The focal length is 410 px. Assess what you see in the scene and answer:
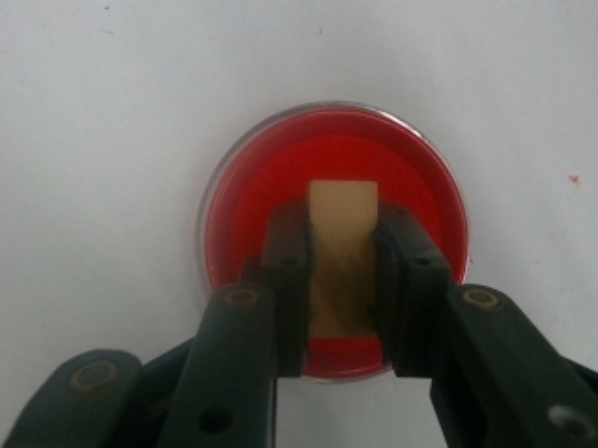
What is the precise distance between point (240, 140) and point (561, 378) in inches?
3.88

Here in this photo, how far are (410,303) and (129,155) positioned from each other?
9.0 cm

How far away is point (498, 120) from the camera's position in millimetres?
137

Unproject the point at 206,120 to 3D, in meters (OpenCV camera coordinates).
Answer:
(-0.028, -0.031, 0.122)

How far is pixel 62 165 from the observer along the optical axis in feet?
0.382

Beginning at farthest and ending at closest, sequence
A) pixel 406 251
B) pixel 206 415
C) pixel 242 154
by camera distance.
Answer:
pixel 242 154, pixel 406 251, pixel 206 415

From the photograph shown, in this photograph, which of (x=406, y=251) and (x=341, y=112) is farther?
(x=341, y=112)

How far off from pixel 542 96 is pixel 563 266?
0.198 ft

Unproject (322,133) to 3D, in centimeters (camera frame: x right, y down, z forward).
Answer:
(0.7, -2.6, 11.5)

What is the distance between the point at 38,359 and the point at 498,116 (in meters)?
0.163

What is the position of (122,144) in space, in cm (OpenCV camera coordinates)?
(-5.1, -2.3, 11.9)

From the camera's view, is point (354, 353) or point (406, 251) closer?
point (406, 251)

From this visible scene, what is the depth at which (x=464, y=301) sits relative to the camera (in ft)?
0.230

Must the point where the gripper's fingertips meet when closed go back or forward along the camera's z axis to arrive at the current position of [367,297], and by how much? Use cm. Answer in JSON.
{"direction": "back", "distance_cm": 2.0}

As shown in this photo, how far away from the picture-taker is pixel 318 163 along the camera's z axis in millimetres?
116

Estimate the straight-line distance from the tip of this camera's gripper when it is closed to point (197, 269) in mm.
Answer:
43

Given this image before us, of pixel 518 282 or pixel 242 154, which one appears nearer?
pixel 242 154

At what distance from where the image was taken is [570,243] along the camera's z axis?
143 mm

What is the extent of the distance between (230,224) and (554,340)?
12.1 cm

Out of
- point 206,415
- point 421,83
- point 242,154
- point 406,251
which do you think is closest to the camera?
point 206,415

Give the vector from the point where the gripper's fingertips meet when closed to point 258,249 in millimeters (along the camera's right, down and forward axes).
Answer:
(-21, 1, 1)

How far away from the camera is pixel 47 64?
115mm

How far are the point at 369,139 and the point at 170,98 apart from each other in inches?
2.35

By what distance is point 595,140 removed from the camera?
0.144 metres

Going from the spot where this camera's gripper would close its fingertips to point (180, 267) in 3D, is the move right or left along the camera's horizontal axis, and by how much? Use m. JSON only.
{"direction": "left", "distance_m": 0.046}

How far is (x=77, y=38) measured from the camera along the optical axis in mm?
116

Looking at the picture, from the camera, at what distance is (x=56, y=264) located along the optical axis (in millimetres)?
117
